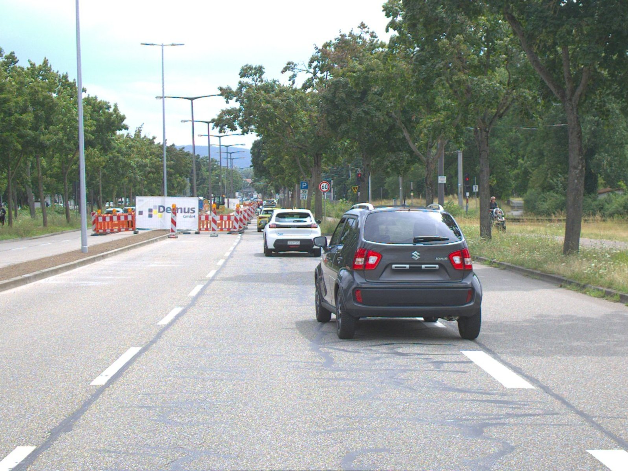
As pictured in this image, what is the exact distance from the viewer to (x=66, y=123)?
77.5 m

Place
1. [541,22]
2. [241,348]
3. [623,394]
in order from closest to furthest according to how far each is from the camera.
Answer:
1. [623,394]
2. [241,348]
3. [541,22]

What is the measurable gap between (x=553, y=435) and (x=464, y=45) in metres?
33.3

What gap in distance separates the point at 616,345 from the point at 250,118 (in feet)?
210

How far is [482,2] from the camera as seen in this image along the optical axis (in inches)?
1256

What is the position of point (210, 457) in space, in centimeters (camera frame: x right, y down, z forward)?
(-65, 137, 836)

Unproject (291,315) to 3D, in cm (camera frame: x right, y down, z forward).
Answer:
(-32, 112, 1901)

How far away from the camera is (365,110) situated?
2562 inches

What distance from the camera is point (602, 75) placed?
32.2 metres

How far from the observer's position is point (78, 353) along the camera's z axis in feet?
45.9

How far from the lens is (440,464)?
8050mm

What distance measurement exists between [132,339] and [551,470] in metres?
8.42

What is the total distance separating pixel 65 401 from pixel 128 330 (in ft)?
20.0

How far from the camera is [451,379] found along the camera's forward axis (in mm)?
12036

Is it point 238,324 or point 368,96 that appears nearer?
point 238,324

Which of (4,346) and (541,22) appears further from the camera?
(541,22)

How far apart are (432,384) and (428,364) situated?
1363mm

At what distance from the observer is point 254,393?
1095 cm

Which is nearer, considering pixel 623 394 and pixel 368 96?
pixel 623 394

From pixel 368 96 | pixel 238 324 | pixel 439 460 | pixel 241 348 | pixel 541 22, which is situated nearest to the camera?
pixel 439 460

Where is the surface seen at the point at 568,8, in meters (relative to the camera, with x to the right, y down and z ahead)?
(5.72, -5.06, 30.23)

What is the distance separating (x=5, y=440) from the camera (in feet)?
28.6

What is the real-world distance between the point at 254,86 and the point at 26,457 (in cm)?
7120
